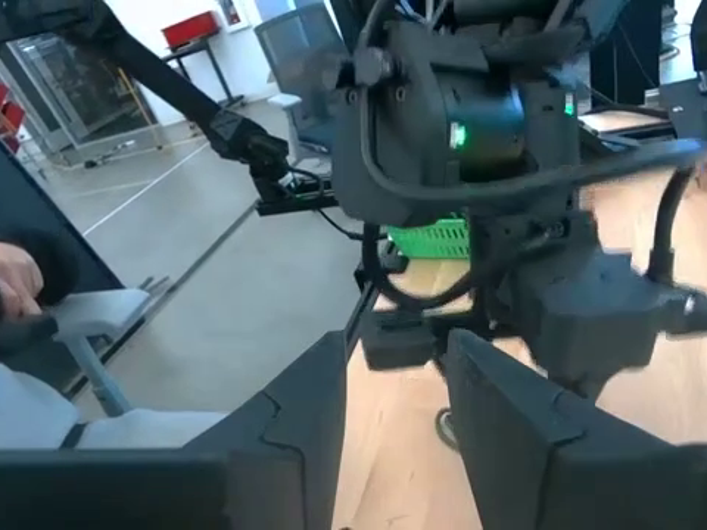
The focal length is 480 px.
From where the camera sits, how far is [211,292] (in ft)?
7.857

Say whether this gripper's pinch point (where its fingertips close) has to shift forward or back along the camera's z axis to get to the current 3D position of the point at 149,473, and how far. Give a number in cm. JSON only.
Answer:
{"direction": "back", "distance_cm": 7.5}

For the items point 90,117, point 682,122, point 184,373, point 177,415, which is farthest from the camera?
point 90,117

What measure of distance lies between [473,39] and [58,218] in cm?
261.0

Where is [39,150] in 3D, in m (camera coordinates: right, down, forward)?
(-3.127, -1.135, 4.727)

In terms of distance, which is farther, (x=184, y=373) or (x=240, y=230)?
(x=240, y=230)

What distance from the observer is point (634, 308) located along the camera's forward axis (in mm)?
183

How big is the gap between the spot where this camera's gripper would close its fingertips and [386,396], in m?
0.293

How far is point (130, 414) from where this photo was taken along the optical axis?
77.8 cm

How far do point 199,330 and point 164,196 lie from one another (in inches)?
89.53

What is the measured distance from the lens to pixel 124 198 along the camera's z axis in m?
3.929

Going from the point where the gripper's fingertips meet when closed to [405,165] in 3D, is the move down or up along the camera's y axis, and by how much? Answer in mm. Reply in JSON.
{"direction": "up", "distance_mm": 57}

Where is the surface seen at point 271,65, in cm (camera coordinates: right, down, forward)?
(-45.6, -111.4, 266.7)

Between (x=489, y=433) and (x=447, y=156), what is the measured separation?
117mm

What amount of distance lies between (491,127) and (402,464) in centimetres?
24.4

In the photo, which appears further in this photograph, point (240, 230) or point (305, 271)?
point (240, 230)

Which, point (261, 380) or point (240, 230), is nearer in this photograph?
point (261, 380)

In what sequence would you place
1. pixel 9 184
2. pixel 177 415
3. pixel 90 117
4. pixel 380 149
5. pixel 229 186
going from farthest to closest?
1. pixel 90 117
2. pixel 229 186
3. pixel 9 184
4. pixel 177 415
5. pixel 380 149

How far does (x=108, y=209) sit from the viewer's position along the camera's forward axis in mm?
3796

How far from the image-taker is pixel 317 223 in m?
2.671

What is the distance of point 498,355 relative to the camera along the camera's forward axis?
0.089 metres

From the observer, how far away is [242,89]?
16.831 ft

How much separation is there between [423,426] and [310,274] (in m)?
1.898

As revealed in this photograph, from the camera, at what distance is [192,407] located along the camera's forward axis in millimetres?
1731

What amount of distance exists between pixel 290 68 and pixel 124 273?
160.1 cm

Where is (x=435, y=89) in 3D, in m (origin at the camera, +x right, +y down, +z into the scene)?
(0.030, -0.064, 0.173)

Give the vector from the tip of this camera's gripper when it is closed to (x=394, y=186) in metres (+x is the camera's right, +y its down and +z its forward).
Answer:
(0.004, -0.049, 0.070)
